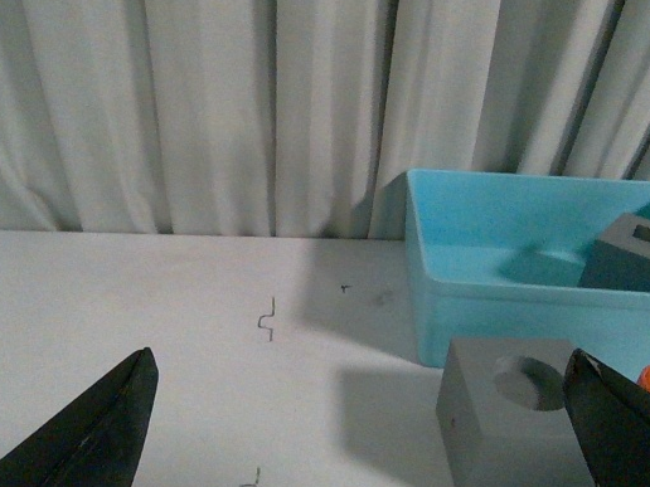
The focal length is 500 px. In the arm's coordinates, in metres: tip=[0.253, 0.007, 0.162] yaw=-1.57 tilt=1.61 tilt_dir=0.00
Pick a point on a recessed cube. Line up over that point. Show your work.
Recessed cube: at (513, 477)
Going straight down, the gripper lands: below the picture
Error right in the picture ≈ 0.135 m
Error up in the picture ≈ 0.137 m
Picture right, in the arm's axes = (cos(yaw), sin(yaw)) = (cos(-1.57), sin(-1.57)) = (0.001, -1.000)
Picture up, in the arm's axes = (-sin(yaw), cos(yaw)) = (1.000, 0.001)
Move = error right × picture right + error up × picture up = 0.135 × (0.001, -1.000) + 0.137 × (1.000, 0.001) = (0.137, -0.135) m
Target = tip + move = (0.253, 0.007) + (0.137, -0.135) = (0.390, -0.128) m
Distance to move = √(0.137² + (-0.135)²) = 0.192 m
Lined up before the move (within 0.02 m)? 0.192 ≥ 0.02, so no
